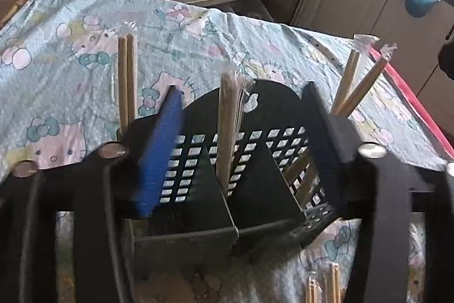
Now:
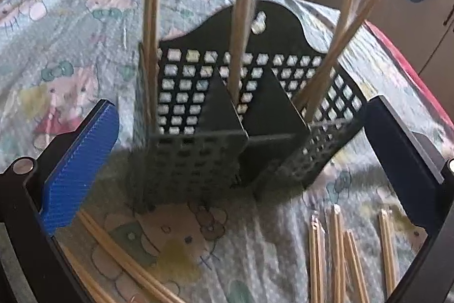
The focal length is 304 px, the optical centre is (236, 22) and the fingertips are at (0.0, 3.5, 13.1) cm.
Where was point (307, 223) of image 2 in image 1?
[304, 283]
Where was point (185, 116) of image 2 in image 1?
[175, 189]
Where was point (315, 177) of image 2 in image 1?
[314, 238]
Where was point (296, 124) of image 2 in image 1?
[290, 205]
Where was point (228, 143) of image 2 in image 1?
[218, 237]
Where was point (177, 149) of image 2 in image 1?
[164, 246]
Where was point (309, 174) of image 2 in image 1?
[307, 235]
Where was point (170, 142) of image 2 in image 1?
[156, 241]
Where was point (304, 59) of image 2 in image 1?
[301, 129]
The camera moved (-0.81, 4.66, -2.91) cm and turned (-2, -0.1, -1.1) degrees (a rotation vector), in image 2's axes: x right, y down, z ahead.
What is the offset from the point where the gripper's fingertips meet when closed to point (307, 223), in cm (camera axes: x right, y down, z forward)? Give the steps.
In image 1: (304, 283)
Lens distortion: too large to triangulate
Depth by eye ≈ 23.4 cm
Right of the camera ≈ 6.7 cm
Down from the camera ≈ 18.8 cm
Offset = (right, down, depth) − fingertips = (6.7, 18.8, 23.4) − (0.0, 3.5, 13.1) = (6.7, 15.3, 10.3) cm
If I closed now, would that point be between the fingertips? no
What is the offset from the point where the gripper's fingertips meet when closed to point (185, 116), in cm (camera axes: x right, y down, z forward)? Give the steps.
In image 1: (175, 189)
Lens distortion: too large to triangulate
Depth by eye ≈ 25.4 cm
Right of the camera ≈ -4.4 cm
Down from the camera ≈ 8.2 cm
Offset = (right, down, depth) − fingertips = (-4.4, 8.2, 25.4) − (0.0, 3.5, 13.1) = (-4.4, 4.7, 12.3) cm
If I closed now, would that point be between the fingertips? no
